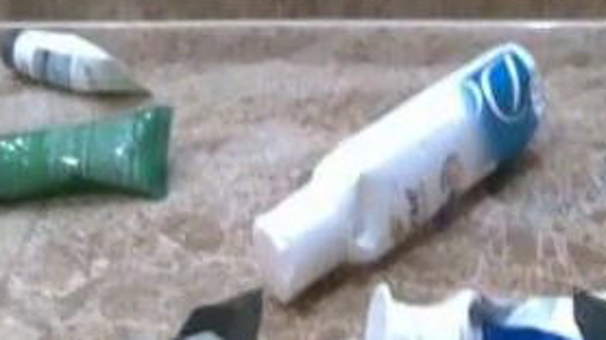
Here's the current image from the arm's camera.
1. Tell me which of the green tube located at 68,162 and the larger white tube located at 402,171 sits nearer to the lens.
the larger white tube
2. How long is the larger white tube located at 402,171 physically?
14.0 cm
